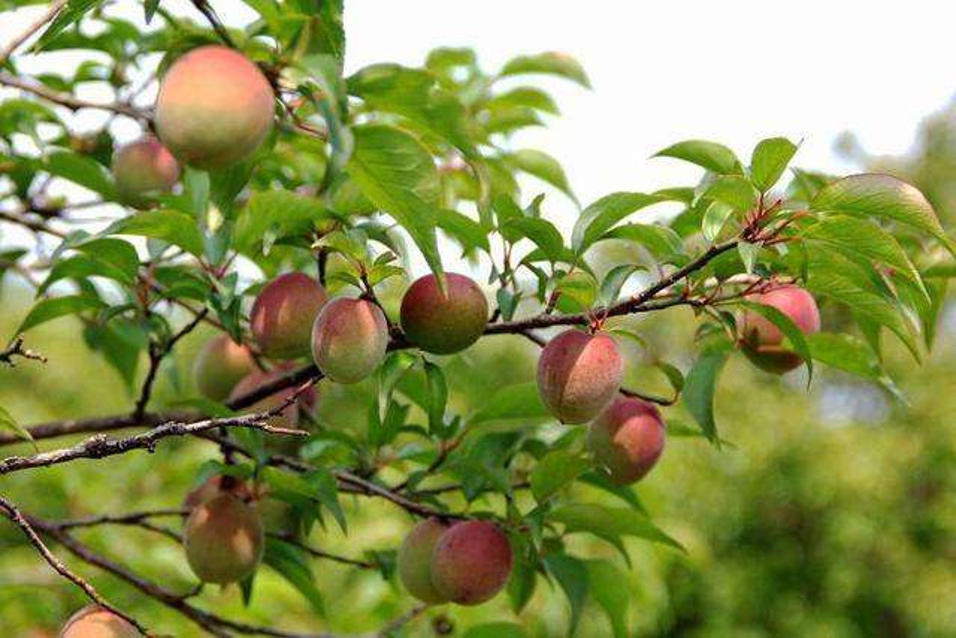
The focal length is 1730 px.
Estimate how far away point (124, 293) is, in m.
0.891
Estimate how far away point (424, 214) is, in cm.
65.0
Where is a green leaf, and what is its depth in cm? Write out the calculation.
Location: (399, 183)
Edge pixels: (368, 124), (442, 274)
Span in the image = √((442 - 368)² + (274 - 124)²) = 167 px
Actual span ≈ 6.3 cm
Distance from the camera = focal length × actual span / span in the image = 1730 × 6.3 / 167 = 65.3 cm
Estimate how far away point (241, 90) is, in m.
0.598
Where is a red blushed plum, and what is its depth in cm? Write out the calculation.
Location: (214, 108)
Edge pixels: (199, 168), (229, 48)
Span in the image = √((229 - 199)² + (168 - 48)²) = 124 px
Actual span ≈ 4.3 cm
Distance from the camera = focal length × actual span / span in the image = 1730 × 4.3 / 124 = 60.0 cm
